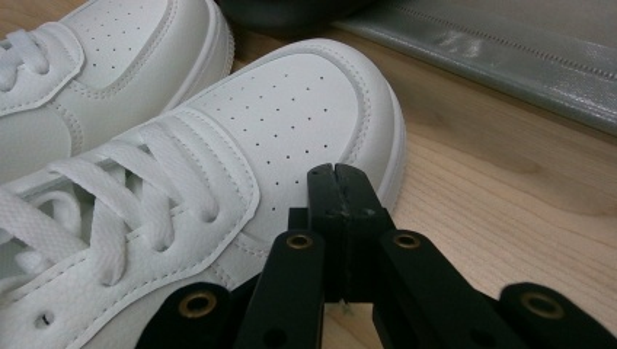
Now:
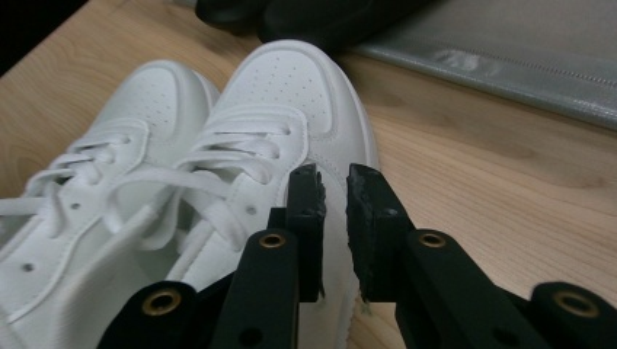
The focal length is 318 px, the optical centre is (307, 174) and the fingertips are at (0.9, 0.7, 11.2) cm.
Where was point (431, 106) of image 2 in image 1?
[422, 100]
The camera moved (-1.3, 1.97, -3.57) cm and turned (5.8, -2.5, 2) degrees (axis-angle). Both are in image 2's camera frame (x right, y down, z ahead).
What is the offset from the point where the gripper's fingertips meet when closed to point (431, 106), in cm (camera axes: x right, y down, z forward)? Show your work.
In image 1: (422, 100)
Lens distortion: small
Without the rotation = (422, 100) rotated by (-5.8, 2.5, -2) degrees = (433, 128)
Parallax in y = 128 − 106 = 22 px
Pixels from centre = 128 − 174 = -46 px
Depth = (focal length × move down − pixels from centre × move ahead) ÷ parallax = (318 × 1.97 − (-46) × (-3.57)) ÷ 22 = (626.46 − 164.22) ÷ 22 = 462.24 ÷ 22 = 21.0 cm
Right of the camera = (x − centre x) × depth ÷ focal length = (431 − 307) × 21.0 ÷ 318 = 8.2 cm
Down from the camera = (y − centre y) × depth ÷ focal length = (106 − 174) × 21.0 ÷ 318 = -4.5 cm
Offset = (right, down, depth) − fingertips = (8.2, -4.5, 21.0) − (0.9, 0.7, 11.2) = (7.3, -5.2, 9.8) cm
Would the fingertips close on that exact spot? no
